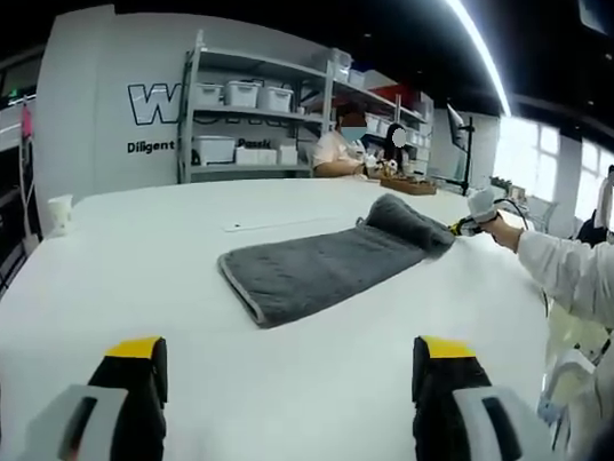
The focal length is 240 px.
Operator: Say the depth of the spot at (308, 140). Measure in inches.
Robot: 127.6 inches from the camera.
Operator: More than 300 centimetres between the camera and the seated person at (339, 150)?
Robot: no
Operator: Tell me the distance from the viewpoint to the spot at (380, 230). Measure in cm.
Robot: The spot at (380, 230) sits about 54.0 centimetres away.
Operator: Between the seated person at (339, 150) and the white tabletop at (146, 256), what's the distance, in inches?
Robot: Straight line: 61.9 inches.
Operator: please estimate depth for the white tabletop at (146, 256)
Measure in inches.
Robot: About 13.0 inches from the camera.
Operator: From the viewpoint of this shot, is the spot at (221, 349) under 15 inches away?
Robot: yes
